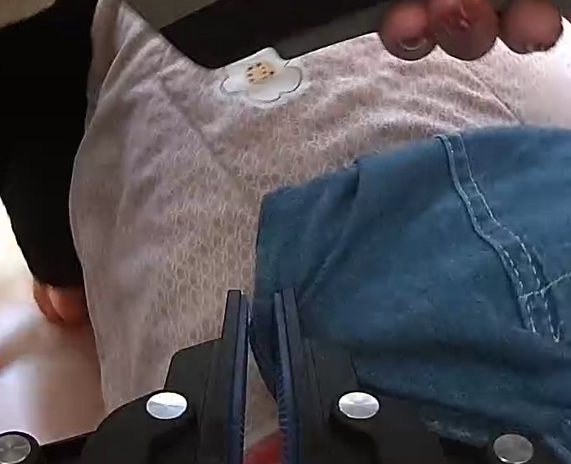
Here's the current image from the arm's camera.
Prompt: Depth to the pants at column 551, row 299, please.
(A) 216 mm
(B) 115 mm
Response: (B) 115 mm

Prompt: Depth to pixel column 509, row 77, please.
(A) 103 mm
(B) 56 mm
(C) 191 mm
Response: (C) 191 mm

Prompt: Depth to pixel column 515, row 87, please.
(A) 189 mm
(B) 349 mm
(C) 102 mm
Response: (A) 189 mm

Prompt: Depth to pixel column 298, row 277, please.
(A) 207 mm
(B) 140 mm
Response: (B) 140 mm

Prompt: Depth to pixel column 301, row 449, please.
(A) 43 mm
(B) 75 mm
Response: (B) 75 mm

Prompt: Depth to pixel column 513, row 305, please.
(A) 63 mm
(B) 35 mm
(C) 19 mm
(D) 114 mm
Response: (D) 114 mm

